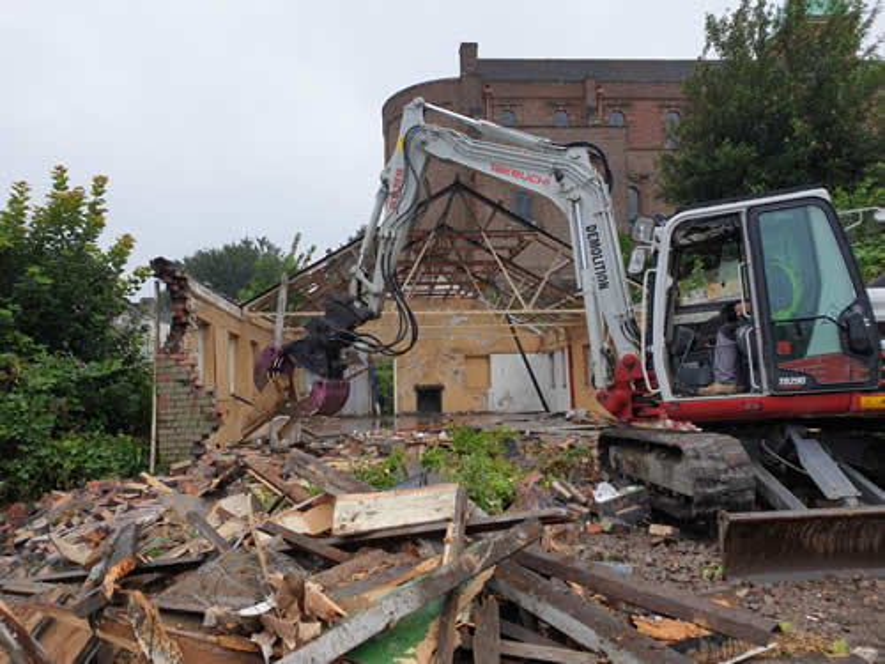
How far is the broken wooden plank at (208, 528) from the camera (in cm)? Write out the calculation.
Edge pixels: (188, 511), (224, 551)
Actual size ≈ 34.8 cm
Apparent size = √((224 - 188)² + (551 - 511)²) = 54 px
Focal length ≈ 630 px
Depth = focal length × actual size / apparent size = 630 × 34.8 / 54 = 406.0 cm
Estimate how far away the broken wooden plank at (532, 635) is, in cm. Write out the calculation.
Edge pixels: (500, 624), (560, 647)
Actual size ≈ 31.3 cm
Apparent size = √((560 - 500)² + (647 - 624)²) = 64 px
Depth = focal length × actual size / apparent size = 630 × 31.3 / 64 = 308.1 cm
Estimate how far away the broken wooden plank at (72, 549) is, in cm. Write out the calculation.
Edge pixels: (50, 538), (98, 556)
Actual size ≈ 39.1 cm
Apparent size = √((98 - 50)² + (556 - 538)²) = 51 px
Depth = focal length × actual size / apparent size = 630 × 39.1 / 51 = 483.0 cm
